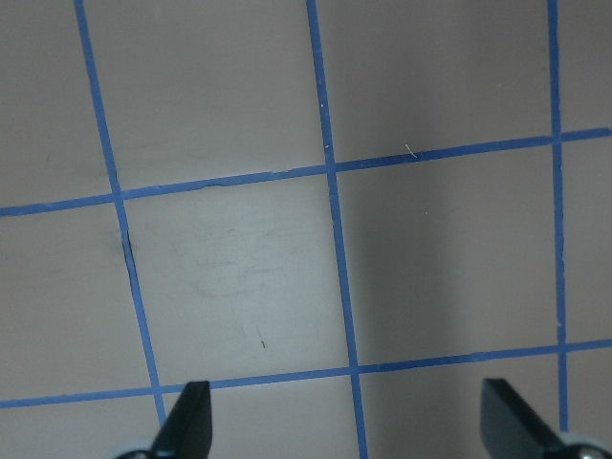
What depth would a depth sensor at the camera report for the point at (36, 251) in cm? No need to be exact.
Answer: about 51 cm
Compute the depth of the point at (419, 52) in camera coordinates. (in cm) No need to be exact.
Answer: about 46 cm
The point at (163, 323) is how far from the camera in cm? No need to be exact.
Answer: about 52 cm
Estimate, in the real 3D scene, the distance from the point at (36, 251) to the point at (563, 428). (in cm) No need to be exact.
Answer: about 66 cm
